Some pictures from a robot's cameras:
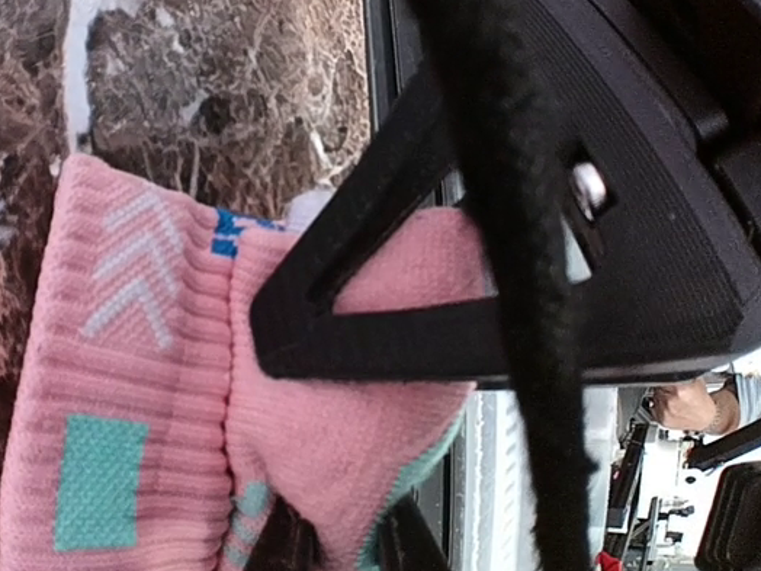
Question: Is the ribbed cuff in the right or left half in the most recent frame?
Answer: Left.

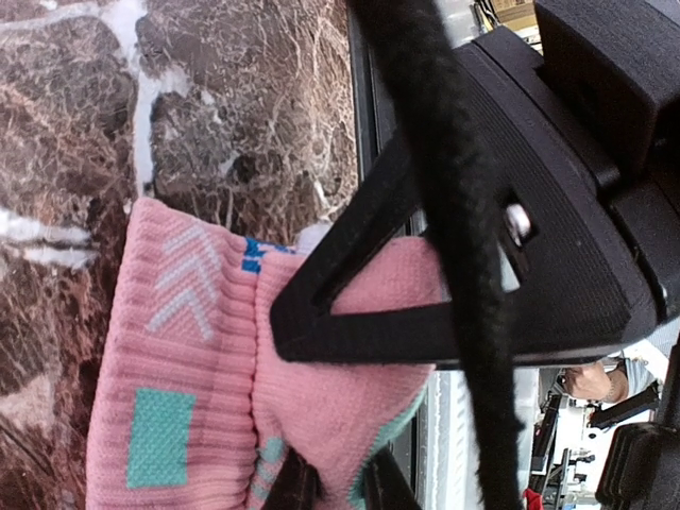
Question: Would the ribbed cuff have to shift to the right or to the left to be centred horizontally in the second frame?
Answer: Right.

